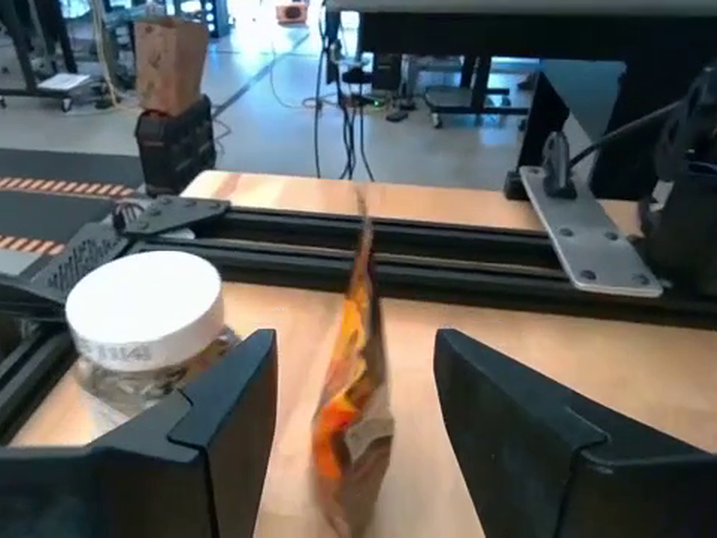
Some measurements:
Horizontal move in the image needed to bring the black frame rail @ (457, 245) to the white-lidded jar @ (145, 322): left.
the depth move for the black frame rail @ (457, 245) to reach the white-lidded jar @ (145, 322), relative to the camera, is closer
